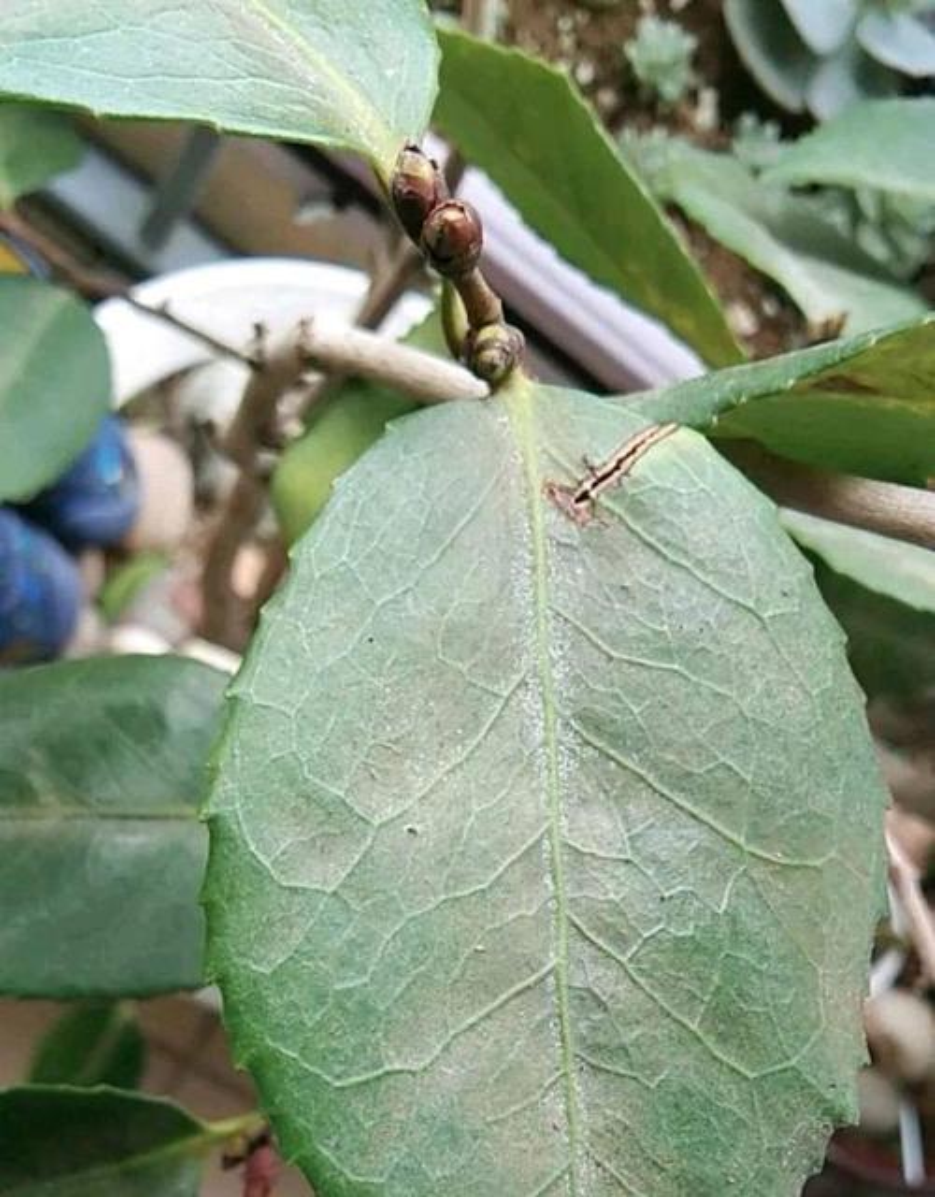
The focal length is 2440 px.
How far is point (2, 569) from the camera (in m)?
0.330
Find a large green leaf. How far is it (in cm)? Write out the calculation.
Location: (573, 186)
Edge pixels: (442, 36), (733, 358)
Size in the image = √((733 - 442)² + (358 - 36)²) = 434 px
Real size ≈ 4.0 cm
Distance = focal length · real size / size in the image = 2440 · 4.0 / 434 = 22.5 cm
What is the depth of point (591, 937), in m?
0.167
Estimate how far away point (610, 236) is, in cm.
22.8
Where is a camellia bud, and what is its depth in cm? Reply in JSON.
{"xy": [416, 189], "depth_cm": 17.2}
